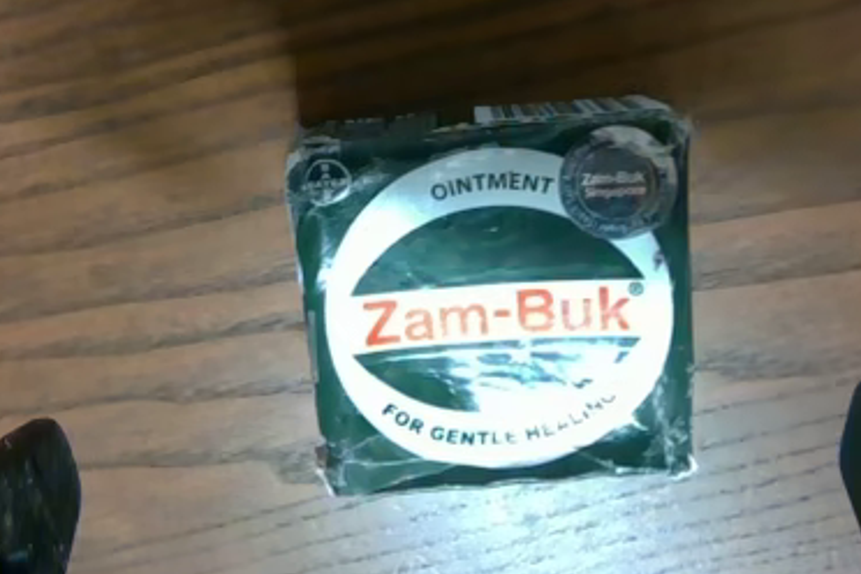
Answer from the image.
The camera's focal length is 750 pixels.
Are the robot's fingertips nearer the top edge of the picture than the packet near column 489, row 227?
no
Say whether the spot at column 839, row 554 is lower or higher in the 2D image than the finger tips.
lower
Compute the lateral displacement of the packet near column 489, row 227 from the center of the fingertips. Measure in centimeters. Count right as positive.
0.8
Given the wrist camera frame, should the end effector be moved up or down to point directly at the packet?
up
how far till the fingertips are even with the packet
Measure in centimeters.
3.3
